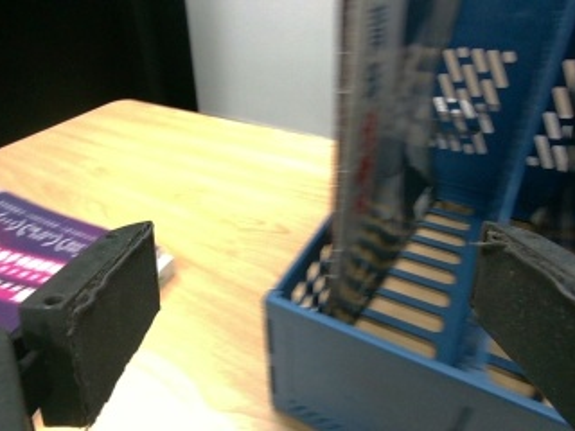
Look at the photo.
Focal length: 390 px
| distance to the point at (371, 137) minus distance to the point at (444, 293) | -10.4 cm. |
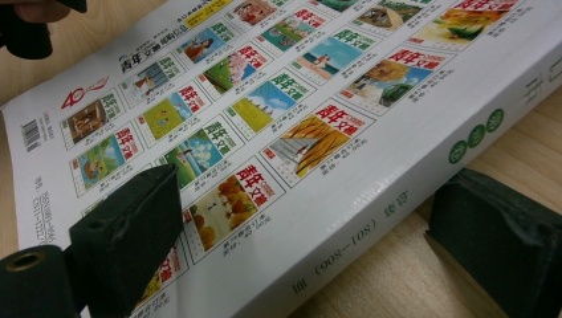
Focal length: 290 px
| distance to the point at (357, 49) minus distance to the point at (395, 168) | 3.6 cm. |
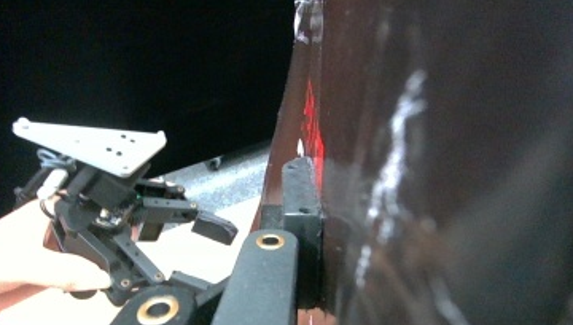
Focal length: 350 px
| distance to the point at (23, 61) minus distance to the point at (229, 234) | 69.4 cm. |
